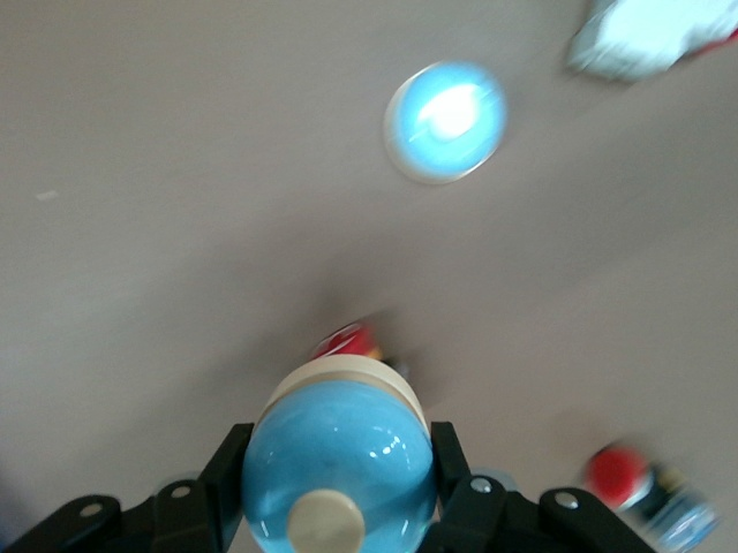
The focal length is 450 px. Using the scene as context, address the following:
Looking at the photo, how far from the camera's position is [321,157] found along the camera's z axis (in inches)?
10.68

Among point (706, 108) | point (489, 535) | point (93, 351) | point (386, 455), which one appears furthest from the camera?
point (93, 351)

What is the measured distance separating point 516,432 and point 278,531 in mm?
238

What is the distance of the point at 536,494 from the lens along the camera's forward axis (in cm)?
32.5

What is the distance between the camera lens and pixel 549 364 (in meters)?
0.30

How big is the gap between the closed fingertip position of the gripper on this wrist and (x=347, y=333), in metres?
0.12

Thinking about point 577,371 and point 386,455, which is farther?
point 577,371

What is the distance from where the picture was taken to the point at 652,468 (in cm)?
31.5

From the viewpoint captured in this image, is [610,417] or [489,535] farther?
[610,417]

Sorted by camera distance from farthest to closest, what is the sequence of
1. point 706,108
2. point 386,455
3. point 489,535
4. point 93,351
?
point 93,351 > point 706,108 > point 386,455 > point 489,535

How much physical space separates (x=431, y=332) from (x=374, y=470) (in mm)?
185

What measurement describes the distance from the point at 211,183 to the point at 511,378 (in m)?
0.23

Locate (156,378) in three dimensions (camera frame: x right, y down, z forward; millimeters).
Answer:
(-147, 69, 304)

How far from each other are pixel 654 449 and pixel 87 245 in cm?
41.2

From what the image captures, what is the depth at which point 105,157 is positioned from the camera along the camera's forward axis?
27.1cm

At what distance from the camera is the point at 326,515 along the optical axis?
0.11m

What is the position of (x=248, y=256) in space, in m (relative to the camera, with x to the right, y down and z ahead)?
(-0.078, -0.014, 0.285)

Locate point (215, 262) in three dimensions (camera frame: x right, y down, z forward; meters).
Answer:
(-0.100, -0.010, 0.286)

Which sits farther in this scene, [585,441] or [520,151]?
[585,441]

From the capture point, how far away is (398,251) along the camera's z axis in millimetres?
284

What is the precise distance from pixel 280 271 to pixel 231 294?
0.04 metres

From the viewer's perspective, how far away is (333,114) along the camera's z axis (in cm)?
26.6

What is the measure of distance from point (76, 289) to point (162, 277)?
58 millimetres

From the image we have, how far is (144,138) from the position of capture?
0.27 m

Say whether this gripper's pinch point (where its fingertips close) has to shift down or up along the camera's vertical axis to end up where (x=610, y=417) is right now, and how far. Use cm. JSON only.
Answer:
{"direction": "down", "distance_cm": 3.8}

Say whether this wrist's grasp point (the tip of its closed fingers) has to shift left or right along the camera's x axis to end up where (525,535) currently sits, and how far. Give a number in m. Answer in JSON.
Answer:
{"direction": "right", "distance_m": 0.046}

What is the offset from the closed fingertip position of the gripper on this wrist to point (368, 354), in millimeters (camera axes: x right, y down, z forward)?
(9, -13, 111)
